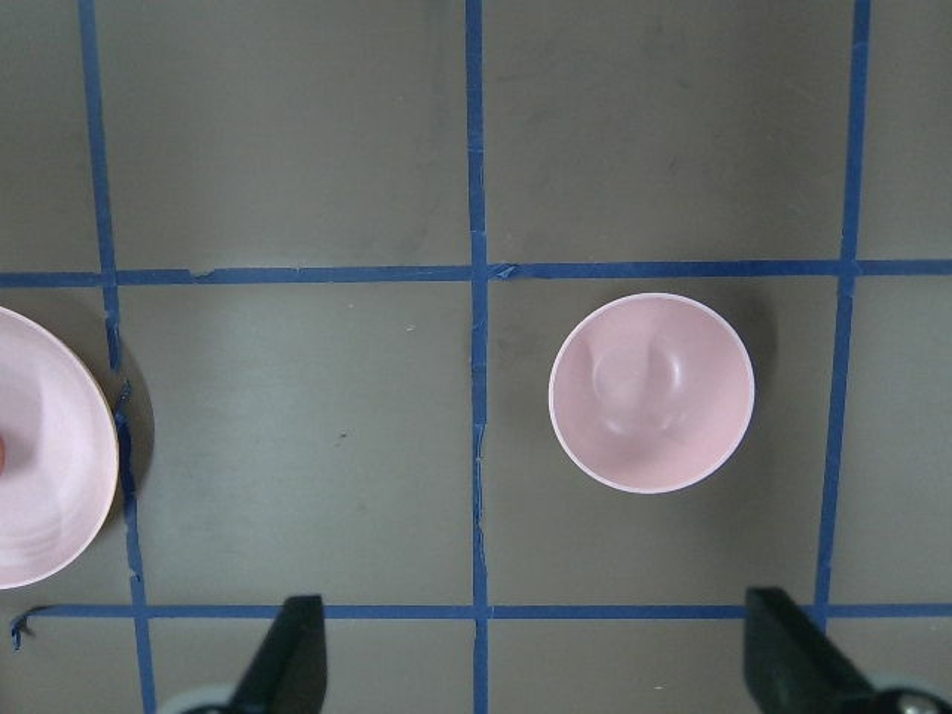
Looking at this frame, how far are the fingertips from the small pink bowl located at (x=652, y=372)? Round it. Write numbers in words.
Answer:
thirty-one centimetres
